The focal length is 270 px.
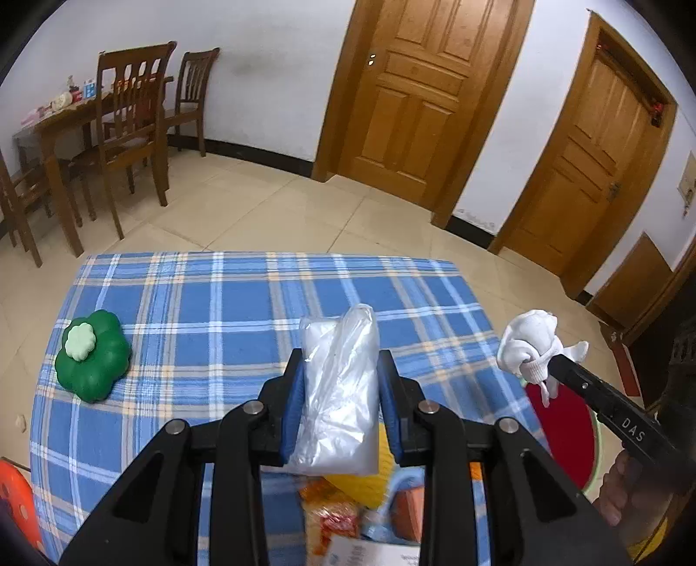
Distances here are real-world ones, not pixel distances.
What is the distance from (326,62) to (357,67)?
0.652 feet

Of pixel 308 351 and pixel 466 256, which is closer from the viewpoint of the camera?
pixel 308 351

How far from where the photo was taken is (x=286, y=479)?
0.533 ft

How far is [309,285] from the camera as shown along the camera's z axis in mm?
307

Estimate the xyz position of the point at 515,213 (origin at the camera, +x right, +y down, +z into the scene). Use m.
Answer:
(1.124, -0.496, 1.460)

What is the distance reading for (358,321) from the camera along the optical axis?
118 millimetres

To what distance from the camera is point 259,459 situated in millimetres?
62

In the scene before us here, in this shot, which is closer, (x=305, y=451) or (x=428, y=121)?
(x=305, y=451)

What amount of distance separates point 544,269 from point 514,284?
2.236 ft

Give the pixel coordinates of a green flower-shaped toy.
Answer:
[92,362]

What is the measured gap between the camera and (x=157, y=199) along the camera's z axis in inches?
49.82

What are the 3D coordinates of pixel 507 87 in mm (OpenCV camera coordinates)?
(914, -1127, 968)

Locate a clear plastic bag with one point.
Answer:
[337,392]

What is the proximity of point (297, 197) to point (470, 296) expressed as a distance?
1408 mm

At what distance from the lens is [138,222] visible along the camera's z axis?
3.595 feet

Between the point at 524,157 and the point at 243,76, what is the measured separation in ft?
6.309

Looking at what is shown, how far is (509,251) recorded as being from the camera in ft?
5.876

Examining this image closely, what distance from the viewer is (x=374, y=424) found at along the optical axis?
9.7 cm

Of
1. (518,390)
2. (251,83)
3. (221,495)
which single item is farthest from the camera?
(251,83)

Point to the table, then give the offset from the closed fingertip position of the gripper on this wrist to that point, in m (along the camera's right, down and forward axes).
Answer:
(183, 305), offset (-0.170, -0.017, 0.115)
